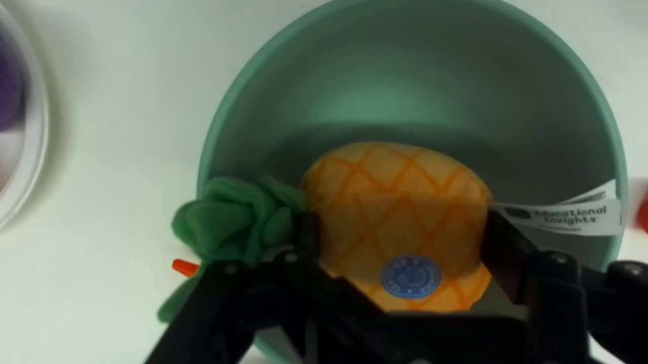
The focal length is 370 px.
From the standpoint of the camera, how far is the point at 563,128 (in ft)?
0.582

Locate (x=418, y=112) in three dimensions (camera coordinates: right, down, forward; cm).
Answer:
(5.0, -3.8, 20.1)

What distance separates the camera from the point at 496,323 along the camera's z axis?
93 mm

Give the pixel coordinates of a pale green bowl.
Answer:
[248, 70]

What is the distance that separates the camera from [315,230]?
143 mm

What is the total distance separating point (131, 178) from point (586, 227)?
0.239 metres

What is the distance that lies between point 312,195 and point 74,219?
0.169 m

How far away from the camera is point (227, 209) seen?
5.47 inches

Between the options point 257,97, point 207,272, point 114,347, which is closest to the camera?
point 207,272

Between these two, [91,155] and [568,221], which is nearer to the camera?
[568,221]

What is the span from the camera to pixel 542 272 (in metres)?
0.108

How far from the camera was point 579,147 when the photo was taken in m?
0.175

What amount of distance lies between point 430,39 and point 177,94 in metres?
0.148

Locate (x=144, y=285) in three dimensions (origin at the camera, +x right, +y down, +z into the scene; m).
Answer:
(-0.117, 0.066, 0.239)

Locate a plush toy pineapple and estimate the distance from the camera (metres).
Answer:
(394, 170), 0.150 metres

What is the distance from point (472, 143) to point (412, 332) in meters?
0.144

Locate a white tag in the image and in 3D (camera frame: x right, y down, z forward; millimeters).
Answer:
(577,218), at (99, 14, 146)

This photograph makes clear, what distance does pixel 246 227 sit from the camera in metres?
0.142

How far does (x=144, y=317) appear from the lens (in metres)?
0.241

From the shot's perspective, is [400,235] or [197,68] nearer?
[400,235]
